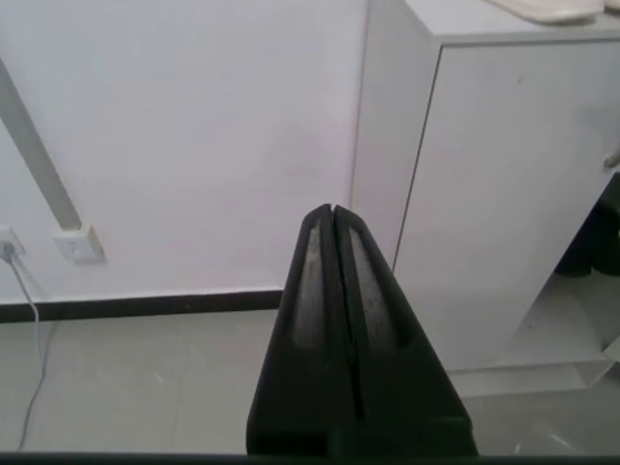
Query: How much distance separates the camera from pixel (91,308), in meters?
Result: It's roughly 1.063 m from the lens.
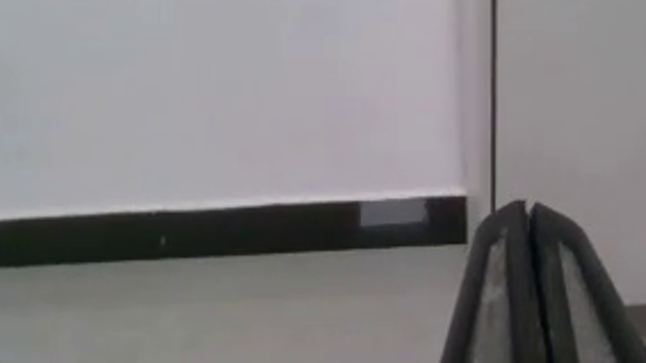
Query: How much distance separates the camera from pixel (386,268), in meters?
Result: It's roughly 0.996 m from the lens.
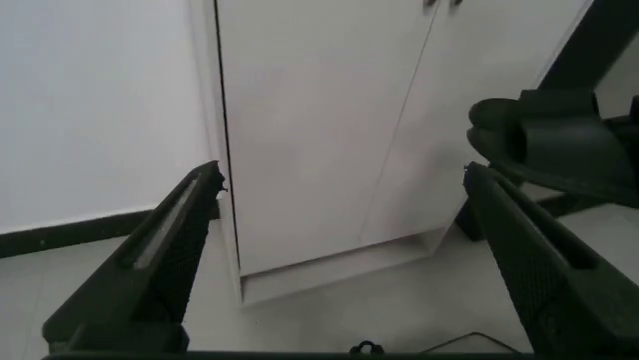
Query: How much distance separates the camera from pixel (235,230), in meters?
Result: It's roughly 0.560 m from the lens.
